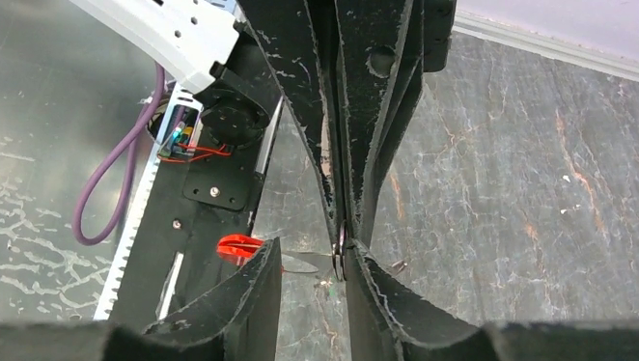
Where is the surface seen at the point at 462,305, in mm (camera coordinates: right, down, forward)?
(163, 143, 469)

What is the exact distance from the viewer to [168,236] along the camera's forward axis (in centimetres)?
44.0

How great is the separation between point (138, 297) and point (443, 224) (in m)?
0.348

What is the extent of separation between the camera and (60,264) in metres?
0.415

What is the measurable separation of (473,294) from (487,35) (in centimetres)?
37.2

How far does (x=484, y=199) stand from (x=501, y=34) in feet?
0.865

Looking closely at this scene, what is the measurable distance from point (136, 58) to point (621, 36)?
697mm

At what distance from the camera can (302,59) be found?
125 mm

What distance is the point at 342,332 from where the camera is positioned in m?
0.439

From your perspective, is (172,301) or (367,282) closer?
(367,282)

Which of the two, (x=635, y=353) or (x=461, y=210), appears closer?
(x=635, y=353)

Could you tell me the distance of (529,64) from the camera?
0.597m

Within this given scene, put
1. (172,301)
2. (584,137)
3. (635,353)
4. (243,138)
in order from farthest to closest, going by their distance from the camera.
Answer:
1. (584,137)
2. (243,138)
3. (172,301)
4. (635,353)

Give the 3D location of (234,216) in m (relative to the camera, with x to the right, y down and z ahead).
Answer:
(-0.095, 0.040, 0.461)

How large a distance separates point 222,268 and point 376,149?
33.9 cm

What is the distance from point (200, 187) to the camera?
1.496 ft

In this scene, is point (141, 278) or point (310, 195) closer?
point (141, 278)

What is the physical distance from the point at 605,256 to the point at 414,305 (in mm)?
553

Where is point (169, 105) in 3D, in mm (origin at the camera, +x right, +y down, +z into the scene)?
(-176, -87, 492)

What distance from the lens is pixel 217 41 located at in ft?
1.139

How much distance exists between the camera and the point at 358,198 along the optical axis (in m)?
0.148

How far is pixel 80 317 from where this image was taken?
40.3cm

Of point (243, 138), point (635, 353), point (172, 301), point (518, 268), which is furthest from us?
point (518, 268)
